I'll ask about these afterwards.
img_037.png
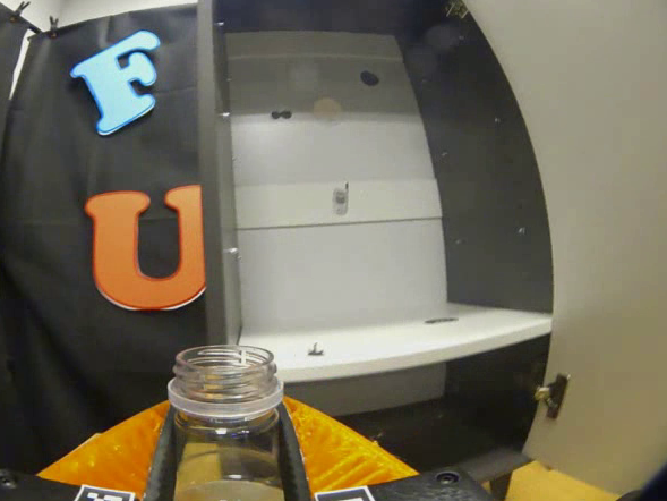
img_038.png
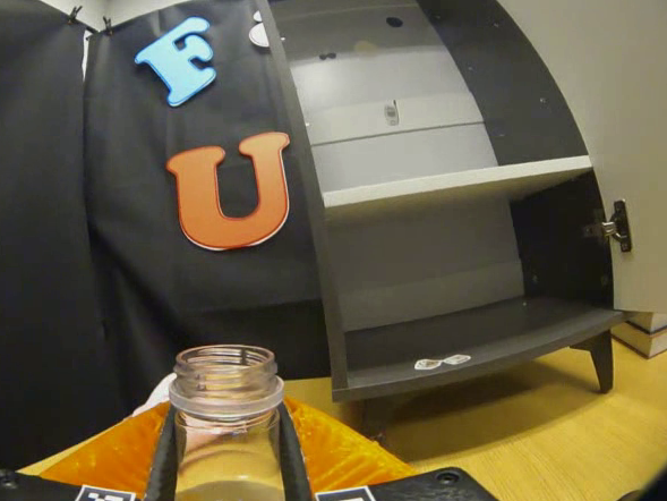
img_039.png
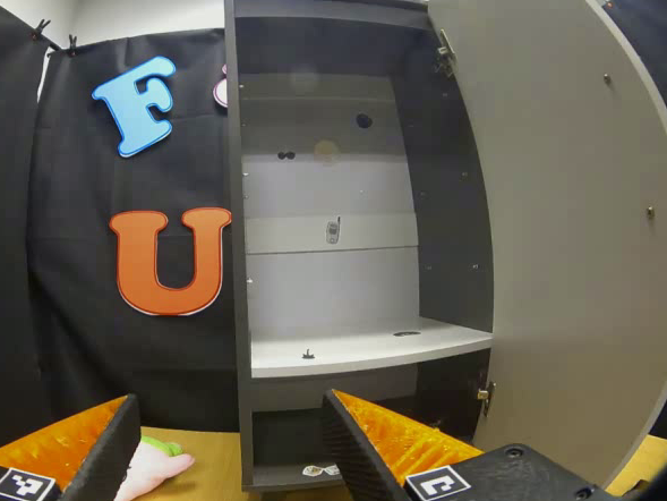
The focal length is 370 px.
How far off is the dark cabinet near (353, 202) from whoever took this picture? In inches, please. 27.7 inches
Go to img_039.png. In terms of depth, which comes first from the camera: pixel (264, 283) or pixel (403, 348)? pixel (403, 348)
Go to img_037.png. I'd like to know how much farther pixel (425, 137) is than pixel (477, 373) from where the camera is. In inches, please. 5.1 inches
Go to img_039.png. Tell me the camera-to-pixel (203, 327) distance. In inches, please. 29.9 inches
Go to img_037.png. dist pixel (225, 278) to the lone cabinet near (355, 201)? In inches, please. 13.7 inches
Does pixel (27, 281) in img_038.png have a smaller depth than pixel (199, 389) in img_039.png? yes
